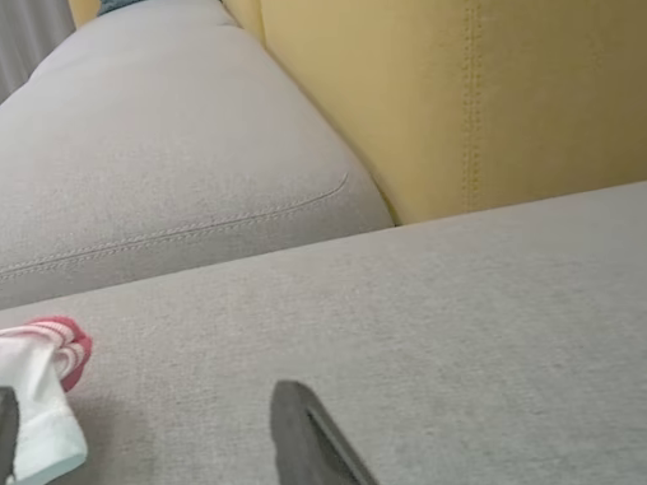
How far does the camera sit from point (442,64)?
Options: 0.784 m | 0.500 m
0.500 m
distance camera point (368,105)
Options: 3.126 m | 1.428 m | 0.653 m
0.653 m
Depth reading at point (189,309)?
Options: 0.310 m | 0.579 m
0.310 m
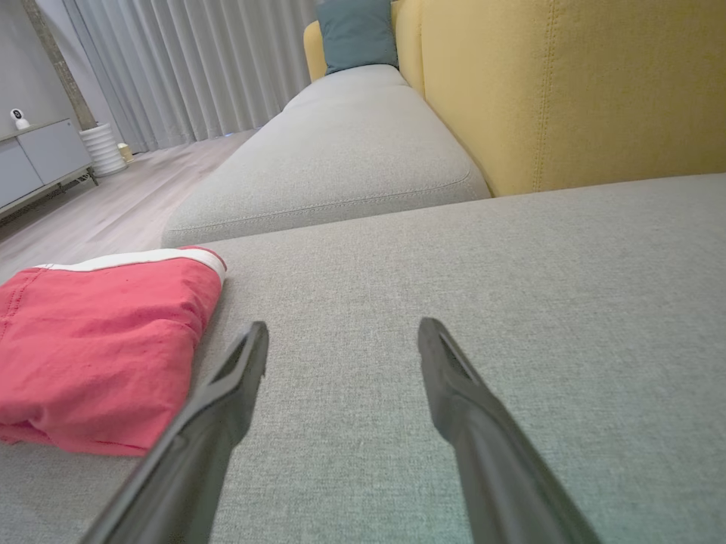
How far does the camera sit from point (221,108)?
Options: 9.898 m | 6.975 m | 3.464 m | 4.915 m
3.464 m
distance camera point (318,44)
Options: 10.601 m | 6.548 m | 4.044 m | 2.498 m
2.498 m
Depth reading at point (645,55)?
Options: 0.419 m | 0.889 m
0.419 m
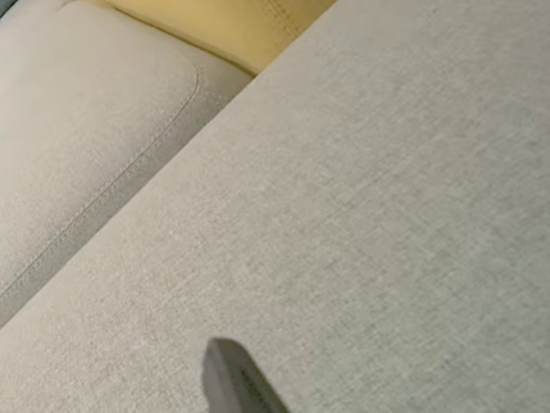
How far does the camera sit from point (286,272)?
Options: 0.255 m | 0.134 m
0.255 m
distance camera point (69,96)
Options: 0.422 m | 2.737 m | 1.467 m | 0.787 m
0.787 m
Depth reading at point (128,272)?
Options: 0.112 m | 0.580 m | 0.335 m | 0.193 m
0.335 m
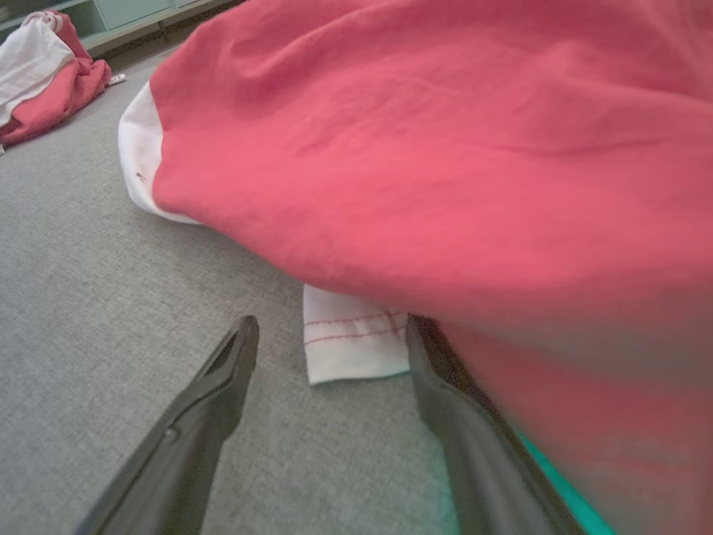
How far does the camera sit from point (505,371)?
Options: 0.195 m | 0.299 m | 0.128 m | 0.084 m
0.084 m
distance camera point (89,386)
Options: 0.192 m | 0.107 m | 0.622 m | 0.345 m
0.107 m
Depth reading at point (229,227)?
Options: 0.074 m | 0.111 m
0.111 m
